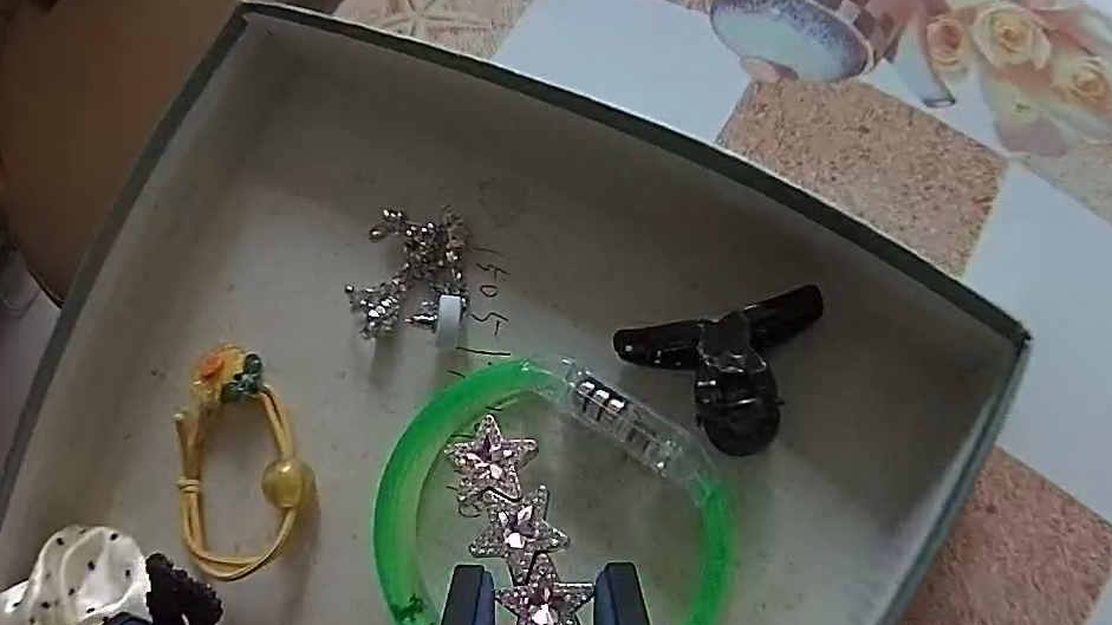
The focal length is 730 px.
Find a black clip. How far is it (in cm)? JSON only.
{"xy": [737, 397], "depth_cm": 13.7}
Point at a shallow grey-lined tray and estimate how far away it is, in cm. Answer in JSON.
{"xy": [606, 221], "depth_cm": 16.4}
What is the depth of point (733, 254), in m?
0.151
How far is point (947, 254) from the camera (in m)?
0.145
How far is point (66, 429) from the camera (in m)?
0.191
